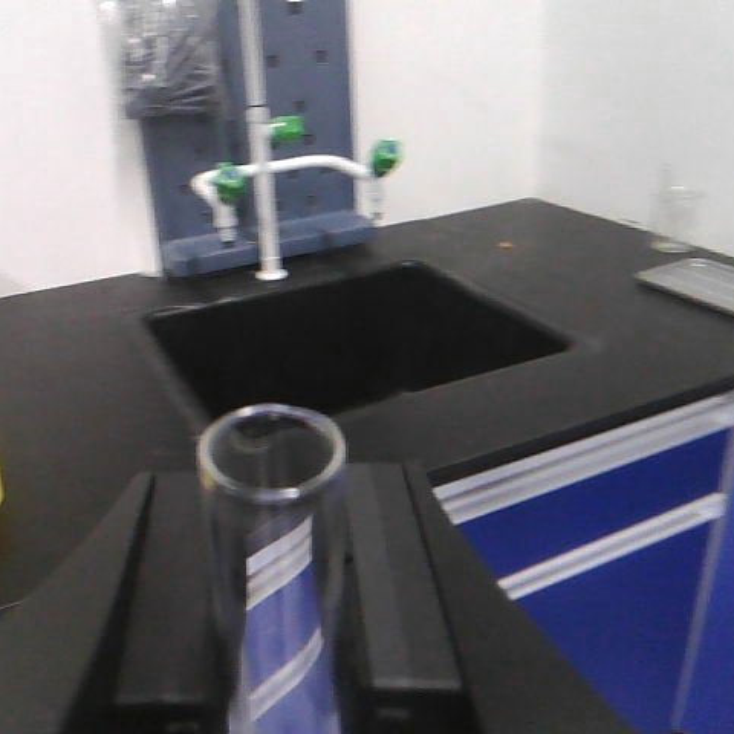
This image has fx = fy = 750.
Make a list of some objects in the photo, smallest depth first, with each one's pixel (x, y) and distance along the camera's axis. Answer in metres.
clear glass: [271, 474], 0.100 m
blue panel: [535, 529], 0.877 m
blue panel: [624, 623], 1.032 m
white faucet: [262, 168], 1.191 m
clear glass: [673, 227], 1.259 m
blue panel: [305, 43], 1.287 m
black sink: [337, 346], 1.290 m

